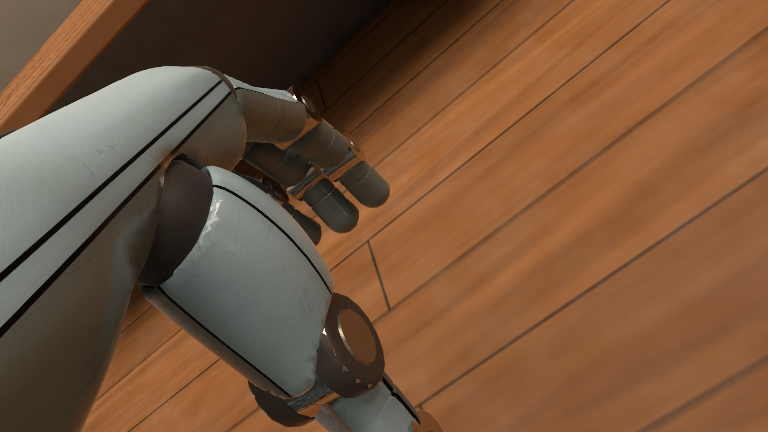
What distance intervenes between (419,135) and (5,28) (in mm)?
2196

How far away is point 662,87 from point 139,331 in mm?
734

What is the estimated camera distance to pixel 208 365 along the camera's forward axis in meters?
0.659

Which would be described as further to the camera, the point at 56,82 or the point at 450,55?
the point at 450,55

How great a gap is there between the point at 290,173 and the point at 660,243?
0.273 meters

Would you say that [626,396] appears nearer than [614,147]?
Yes

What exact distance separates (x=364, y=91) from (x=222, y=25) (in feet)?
0.824

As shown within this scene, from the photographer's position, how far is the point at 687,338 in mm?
341

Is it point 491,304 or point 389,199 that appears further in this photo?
point 389,199

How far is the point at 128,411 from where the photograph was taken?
2.359ft

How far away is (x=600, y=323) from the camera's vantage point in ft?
1.251

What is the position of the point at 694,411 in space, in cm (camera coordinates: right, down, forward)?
(17.3, 10.9, 31.8)

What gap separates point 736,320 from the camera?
329mm

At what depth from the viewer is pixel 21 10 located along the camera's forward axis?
2.126 metres

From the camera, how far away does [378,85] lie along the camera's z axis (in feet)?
2.501

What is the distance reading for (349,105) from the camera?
2.574ft

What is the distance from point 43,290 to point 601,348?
14.35 inches

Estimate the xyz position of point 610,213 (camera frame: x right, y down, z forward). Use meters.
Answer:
(0.168, -0.002, 0.423)

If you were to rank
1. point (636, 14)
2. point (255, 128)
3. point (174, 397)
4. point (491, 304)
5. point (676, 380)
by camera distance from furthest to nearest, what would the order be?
point (174, 397)
point (636, 14)
point (491, 304)
point (676, 380)
point (255, 128)

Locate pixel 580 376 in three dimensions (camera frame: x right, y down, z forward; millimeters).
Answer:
(128, 104, 370)

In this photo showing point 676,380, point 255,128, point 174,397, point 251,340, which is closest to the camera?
point 251,340

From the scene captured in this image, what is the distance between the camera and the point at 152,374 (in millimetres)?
731

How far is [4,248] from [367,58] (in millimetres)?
799
